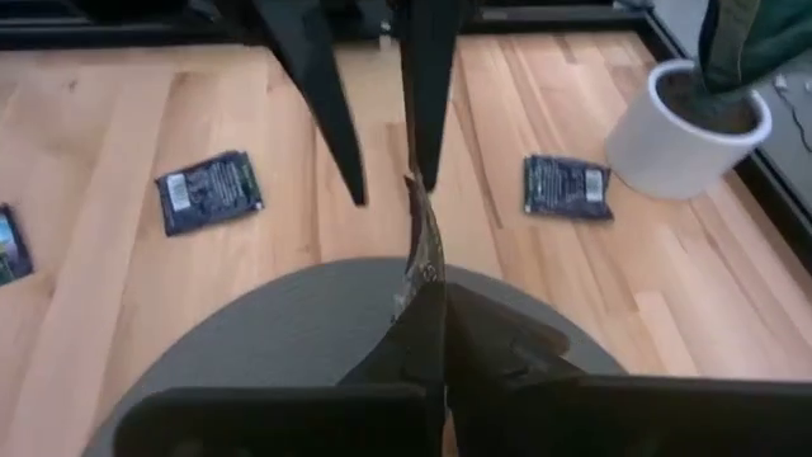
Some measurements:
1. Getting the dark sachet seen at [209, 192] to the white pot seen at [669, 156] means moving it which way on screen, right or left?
right
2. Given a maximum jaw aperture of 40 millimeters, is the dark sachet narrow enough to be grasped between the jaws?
nope
